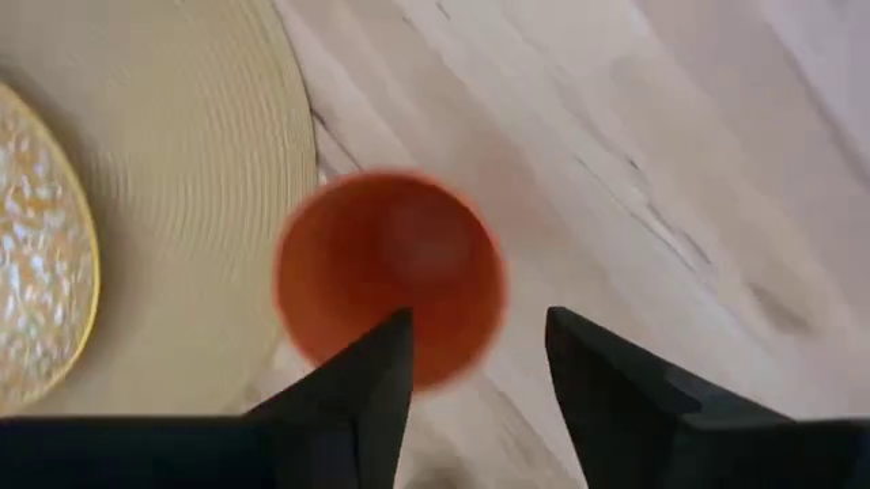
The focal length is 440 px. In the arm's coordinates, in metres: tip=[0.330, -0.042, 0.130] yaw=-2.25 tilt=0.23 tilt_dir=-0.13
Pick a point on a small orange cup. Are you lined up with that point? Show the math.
Small orange cup: pixel (388, 265)
Where the gripper would land: (486, 251)
Offset right in the image ≈ -0.049 m
Offset up in the image ≈ -0.008 m
Image right, in the arm's axes = (cos(yaw), sin(yaw)) = (cos(-2.25), sin(-2.25)) = (-0.628, -0.778)
Image up, in the arm's axes = (-sin(yaw), cos(yaw)) = (0.778, -0.628)
Move = offset right × image right + offset up × image up = -0.049 × (-0.628, -0.778) + (-0.008) × (0.778, -0.628) = (0.025, 0.043) m
Target = tip + move = (0.330, -0.042) + (0.025, 0.043) = (0.355, 0.001) m
Length of the move = √(0.025² + 0.043²) = 0.050 m
Lined up (within 0.02 m)? 0.050 ≥ 0.02, so no
